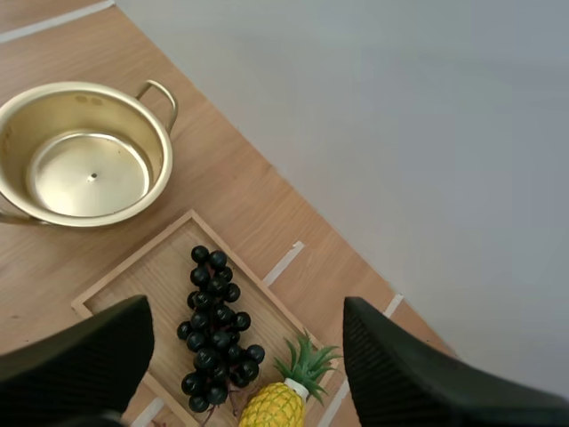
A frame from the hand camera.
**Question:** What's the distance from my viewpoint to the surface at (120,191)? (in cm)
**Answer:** Around 39.8 cm

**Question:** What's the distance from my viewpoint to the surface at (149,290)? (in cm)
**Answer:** Around 37.9 cm

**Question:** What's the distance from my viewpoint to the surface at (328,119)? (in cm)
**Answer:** Around 39.5 cm

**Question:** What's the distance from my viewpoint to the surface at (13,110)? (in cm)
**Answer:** Around 33.0 cm

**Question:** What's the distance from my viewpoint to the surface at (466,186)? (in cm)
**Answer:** Around 33.8 cm

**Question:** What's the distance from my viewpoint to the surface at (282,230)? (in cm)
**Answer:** Around 48.0 cm

